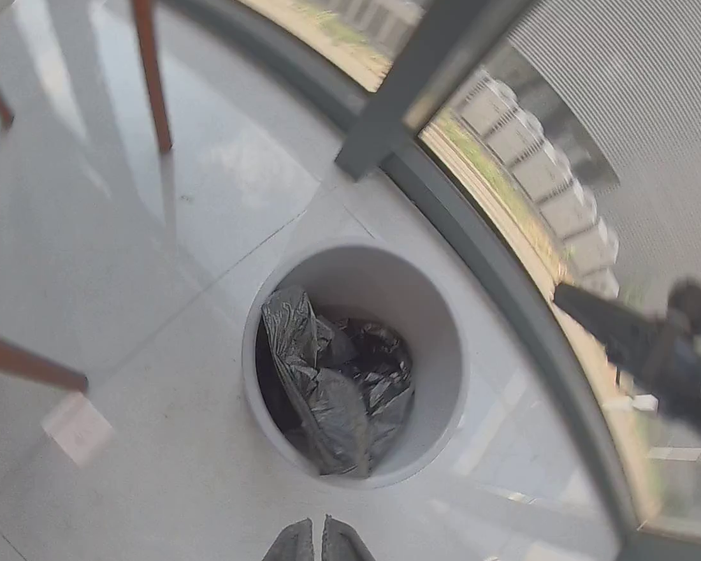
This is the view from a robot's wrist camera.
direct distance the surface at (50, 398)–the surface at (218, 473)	0.272 m
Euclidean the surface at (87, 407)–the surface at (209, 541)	0.268 m
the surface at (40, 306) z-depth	0.359 m
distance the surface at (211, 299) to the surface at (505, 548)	0.819 m
